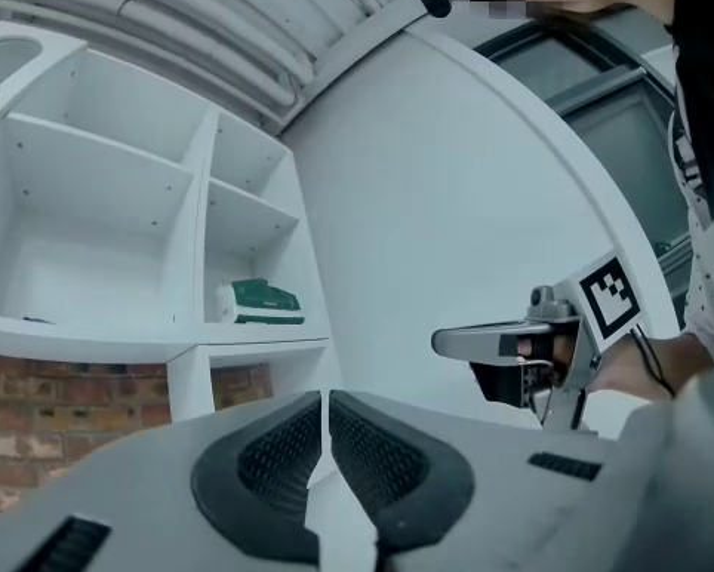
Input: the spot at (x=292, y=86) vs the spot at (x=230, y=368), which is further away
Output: The spot at (x=292, y=86).
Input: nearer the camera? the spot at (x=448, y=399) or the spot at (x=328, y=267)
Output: The spot at (x=448, y=399).
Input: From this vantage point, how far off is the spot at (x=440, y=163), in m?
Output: 0.715 m.
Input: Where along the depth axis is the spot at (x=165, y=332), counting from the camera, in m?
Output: 0.220 m.
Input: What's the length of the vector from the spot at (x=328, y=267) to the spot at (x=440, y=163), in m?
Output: 0.589 m.
